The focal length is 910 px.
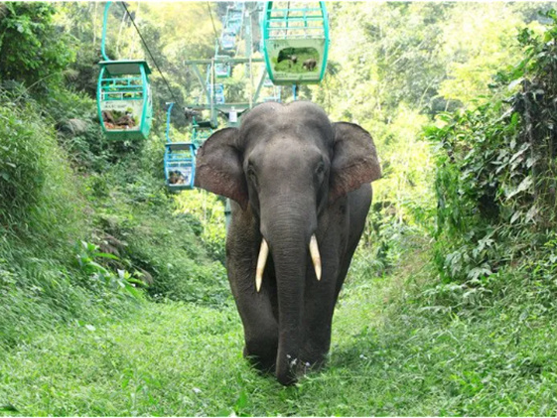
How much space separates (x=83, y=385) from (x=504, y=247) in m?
4.30

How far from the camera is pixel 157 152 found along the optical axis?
93.6 ft

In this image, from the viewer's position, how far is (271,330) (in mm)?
6997

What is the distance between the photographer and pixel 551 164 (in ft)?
27.5

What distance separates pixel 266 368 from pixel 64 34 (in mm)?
13850

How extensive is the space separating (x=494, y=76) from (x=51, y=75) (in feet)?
30.6

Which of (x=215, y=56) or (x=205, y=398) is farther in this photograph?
(x=215, y=56)

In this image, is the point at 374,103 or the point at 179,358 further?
the point at 374,103

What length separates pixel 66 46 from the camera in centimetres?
1777

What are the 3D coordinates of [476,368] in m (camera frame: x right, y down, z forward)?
(1.27, 1.03, 5.84)

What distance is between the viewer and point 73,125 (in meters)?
20.5

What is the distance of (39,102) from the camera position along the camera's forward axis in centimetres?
1800

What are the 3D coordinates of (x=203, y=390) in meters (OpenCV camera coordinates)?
(-0.52, 1.24, 6.25)

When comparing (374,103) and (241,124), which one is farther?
(374,103)

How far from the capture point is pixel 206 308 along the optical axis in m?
14.9

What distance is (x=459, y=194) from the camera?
960 centimetres

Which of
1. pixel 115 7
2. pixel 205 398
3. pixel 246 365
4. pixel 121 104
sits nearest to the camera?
pixel 205 398

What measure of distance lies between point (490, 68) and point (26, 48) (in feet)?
50.4

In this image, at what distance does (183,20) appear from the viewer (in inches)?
2735

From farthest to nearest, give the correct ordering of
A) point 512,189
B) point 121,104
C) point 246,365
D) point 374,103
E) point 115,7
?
point 115,7 > point 374,103 > point 121,104 > point 512,189 > point 246,365

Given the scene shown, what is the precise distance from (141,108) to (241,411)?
955 centimetres

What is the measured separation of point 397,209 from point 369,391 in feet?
73.3

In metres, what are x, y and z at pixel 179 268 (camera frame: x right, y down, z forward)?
(-1.86, 1.12, 17.15)
